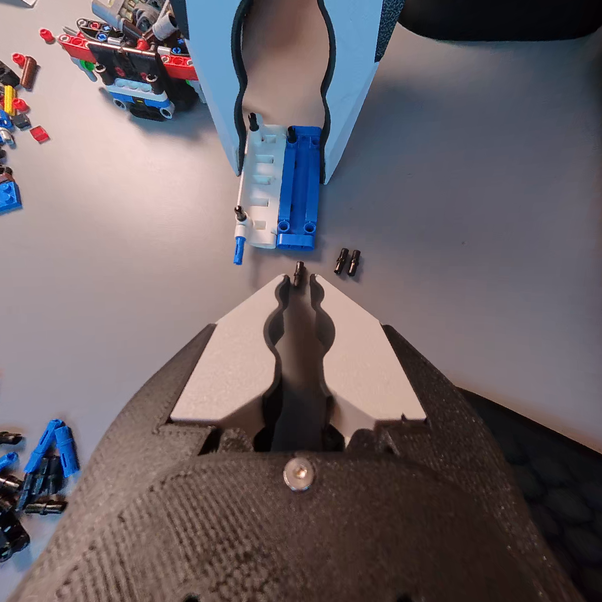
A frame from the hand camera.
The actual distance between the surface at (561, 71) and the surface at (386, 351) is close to 0.290 metres.
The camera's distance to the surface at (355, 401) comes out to 0.068 metres.
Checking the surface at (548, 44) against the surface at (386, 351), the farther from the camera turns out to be the surface at (548, 44).
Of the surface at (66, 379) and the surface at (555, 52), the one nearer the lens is the surface at (66, 379).
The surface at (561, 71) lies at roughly 0.200 metres from the camera.
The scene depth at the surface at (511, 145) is 0.183 metres.
